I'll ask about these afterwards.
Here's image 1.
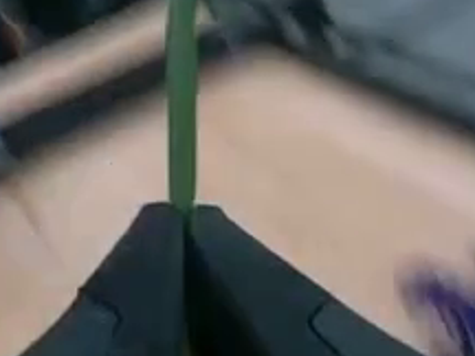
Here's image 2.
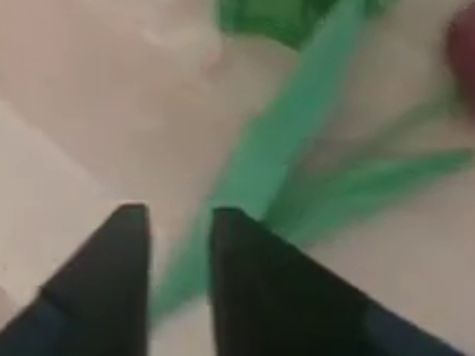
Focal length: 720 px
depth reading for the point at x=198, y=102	0.232 metres.
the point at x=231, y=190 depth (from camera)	0.210 metres.
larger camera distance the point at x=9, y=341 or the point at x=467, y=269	The point at x=467, y=269.
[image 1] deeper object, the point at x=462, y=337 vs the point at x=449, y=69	The point at x=449, y=69.
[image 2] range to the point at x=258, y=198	0.209 metres.
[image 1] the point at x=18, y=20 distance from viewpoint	2.328 metres.
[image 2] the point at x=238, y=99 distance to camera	0.232 metres.
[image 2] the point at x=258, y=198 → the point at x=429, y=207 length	0.051 metres.
